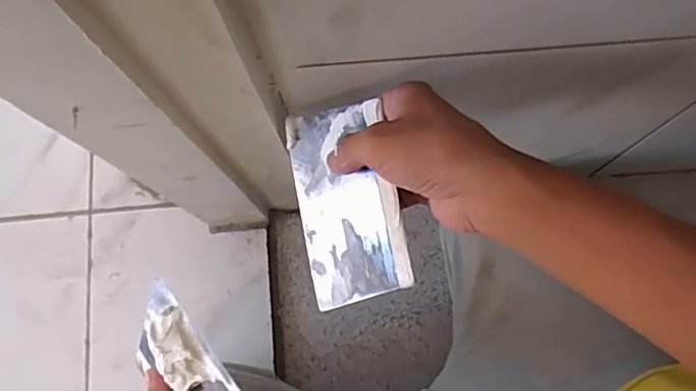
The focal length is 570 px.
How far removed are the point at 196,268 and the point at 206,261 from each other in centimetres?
1.4

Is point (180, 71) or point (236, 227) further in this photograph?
point (236, 227)

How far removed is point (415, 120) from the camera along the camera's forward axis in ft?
1.068

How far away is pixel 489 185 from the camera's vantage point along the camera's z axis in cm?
30.5

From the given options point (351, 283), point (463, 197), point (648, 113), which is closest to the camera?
point (463, 197)

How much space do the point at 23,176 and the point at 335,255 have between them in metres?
0.533

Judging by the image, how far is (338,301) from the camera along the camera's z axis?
16.03 inches

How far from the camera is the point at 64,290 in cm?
70.2

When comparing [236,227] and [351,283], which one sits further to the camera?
[236,227]

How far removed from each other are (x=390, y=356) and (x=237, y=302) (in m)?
0.195

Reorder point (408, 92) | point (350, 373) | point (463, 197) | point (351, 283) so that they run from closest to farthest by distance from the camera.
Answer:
point (463, 197)
point (408, 92)
point (351, 283)
point (350, 373)

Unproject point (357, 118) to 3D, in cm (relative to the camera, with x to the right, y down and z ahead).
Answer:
(0.7, -5.2, 38.3)

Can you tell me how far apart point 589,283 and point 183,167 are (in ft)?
1.007

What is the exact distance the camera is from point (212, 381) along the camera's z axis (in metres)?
0.430

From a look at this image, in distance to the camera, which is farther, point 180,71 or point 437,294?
point 437,294

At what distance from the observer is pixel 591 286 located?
1.000ft

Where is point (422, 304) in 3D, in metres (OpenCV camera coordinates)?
(0.092, 0.134, 0.697)

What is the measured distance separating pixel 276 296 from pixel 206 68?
42.3 centimetres

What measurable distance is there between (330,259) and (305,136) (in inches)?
3.59

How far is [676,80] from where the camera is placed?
46.6cm

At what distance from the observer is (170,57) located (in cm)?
30.3

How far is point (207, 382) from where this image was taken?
0.436 meters

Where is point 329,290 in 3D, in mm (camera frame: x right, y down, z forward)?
(-14, 70, 417)
